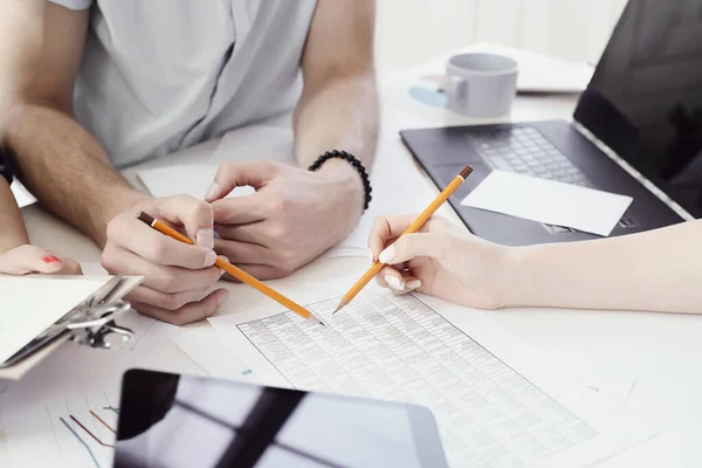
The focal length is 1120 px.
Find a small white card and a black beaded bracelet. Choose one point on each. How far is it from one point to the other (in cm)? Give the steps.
Small white card: at (549, 201), depth: about 106.0 cm
Black beaded bracelet: at (355, 166), depth: about 104.6 cm
Offset in the image plane: about 18.6 cm
Depth offset = 106.0 - 104.6 = 1.4 cm
Total distance = sqrt(offset in the image plane^2 + depth offset^2) = sqrt(18.6^2 + 1.4^2) = 18.7 cm
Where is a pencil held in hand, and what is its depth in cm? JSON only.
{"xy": [233, 270], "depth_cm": 89.8}
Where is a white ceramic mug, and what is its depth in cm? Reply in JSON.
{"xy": [481, 84], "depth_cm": 123.3}
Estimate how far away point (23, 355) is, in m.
0.776
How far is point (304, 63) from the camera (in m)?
1.242
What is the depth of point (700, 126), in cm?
106.1
